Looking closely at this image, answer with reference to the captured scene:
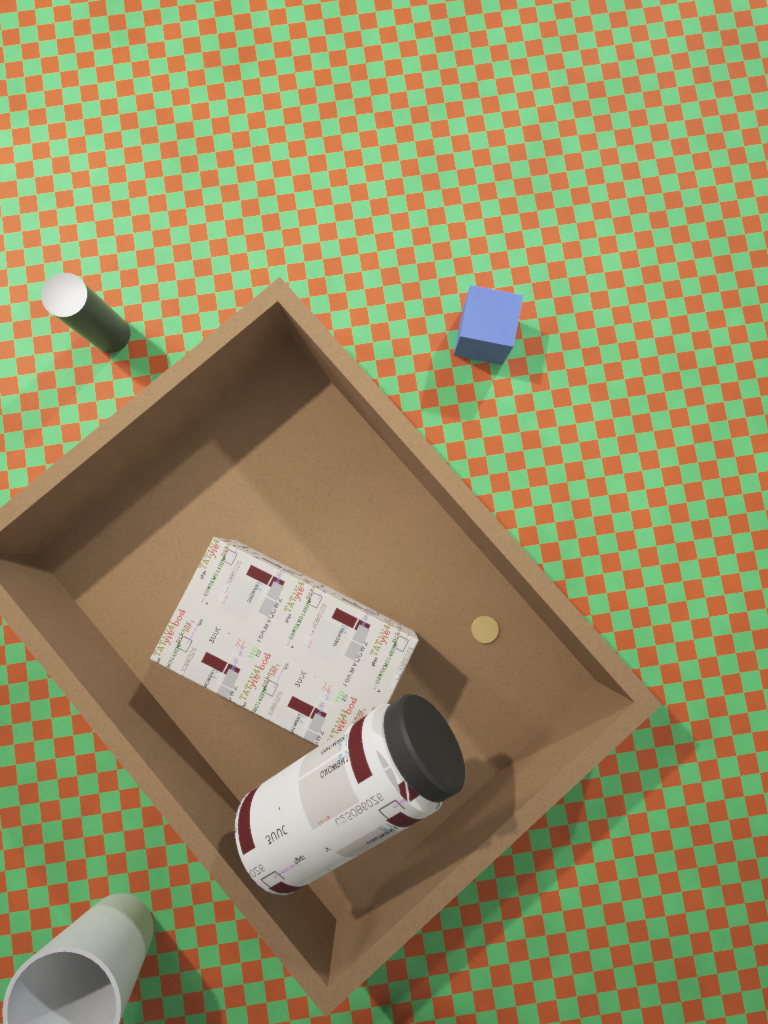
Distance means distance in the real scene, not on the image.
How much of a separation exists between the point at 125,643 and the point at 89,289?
0.892 ft

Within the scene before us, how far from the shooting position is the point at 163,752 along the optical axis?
1.373 ft

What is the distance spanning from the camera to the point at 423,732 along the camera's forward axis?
0.34 metres

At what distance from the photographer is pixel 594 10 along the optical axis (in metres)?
0.52

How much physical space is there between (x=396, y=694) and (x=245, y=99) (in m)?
0.53

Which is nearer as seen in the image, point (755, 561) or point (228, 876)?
point (228, 876)

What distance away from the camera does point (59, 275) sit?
0.42m

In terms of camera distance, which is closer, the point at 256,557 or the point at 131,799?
the point at 256,557

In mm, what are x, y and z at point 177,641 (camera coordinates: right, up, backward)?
(-144, -90, -407)

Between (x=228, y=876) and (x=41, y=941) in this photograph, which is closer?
(x=228, y=876)

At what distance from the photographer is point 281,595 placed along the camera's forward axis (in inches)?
16.13

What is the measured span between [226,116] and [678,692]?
61.9cm

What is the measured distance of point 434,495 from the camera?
0.47m

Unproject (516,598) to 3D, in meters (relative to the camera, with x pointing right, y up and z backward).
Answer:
(0.107, -0.070, -0.472)

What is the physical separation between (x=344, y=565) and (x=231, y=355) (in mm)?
184

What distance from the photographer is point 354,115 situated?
1.678 ft

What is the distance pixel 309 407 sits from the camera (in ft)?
1.59
